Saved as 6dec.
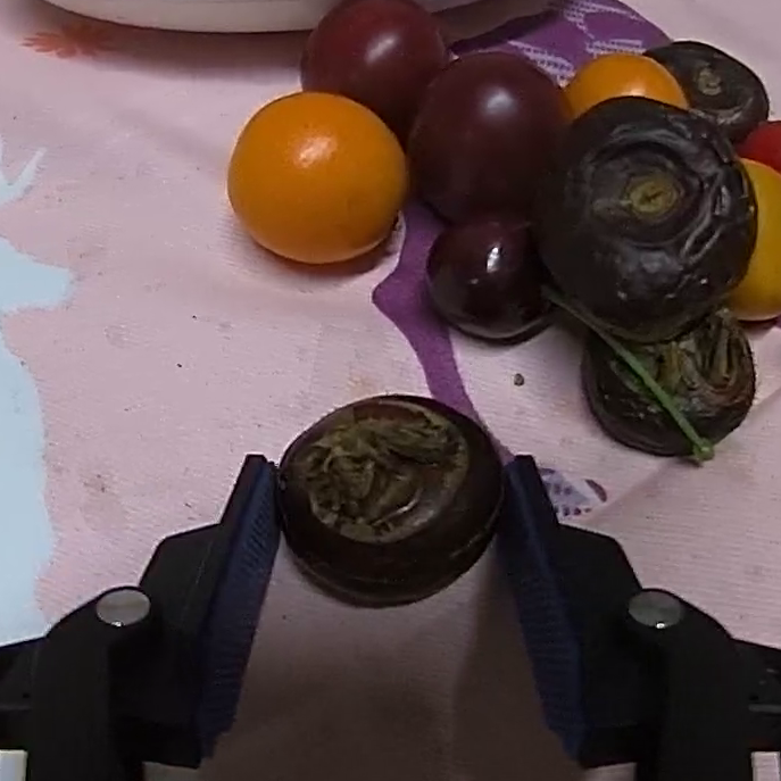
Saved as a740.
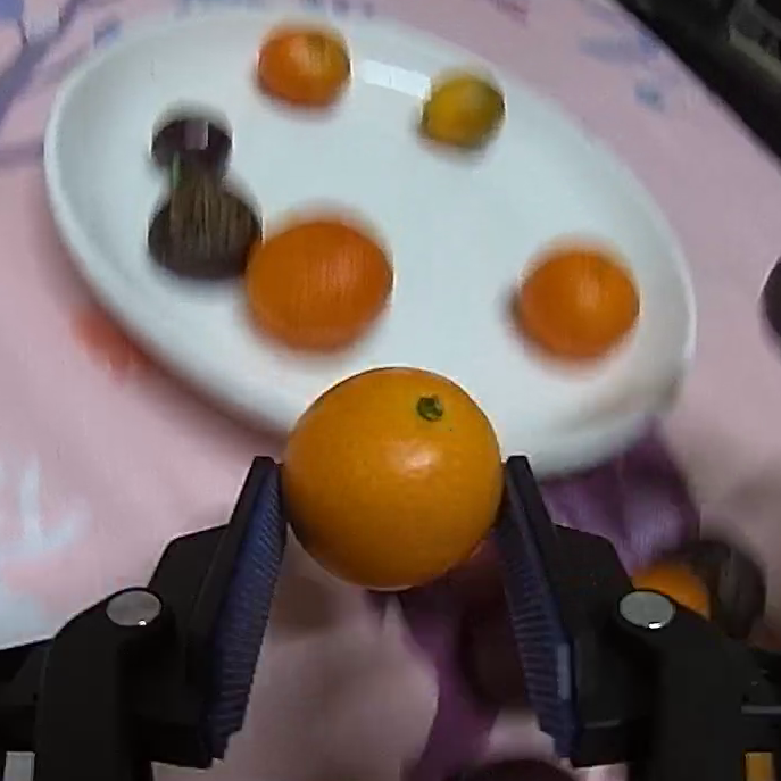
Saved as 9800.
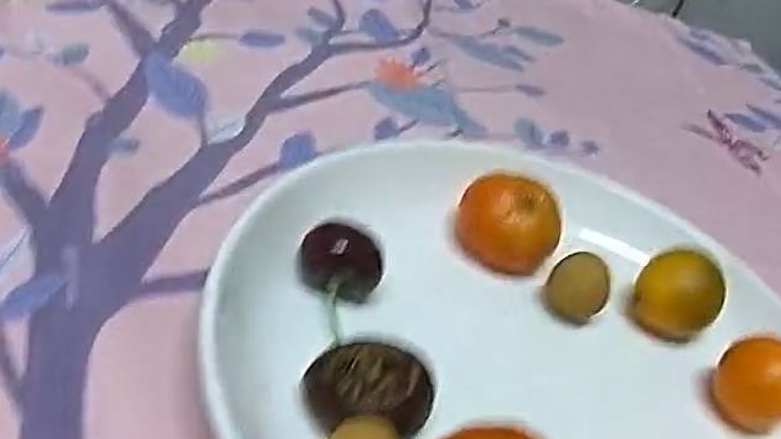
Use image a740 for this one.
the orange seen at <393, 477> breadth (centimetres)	3.6
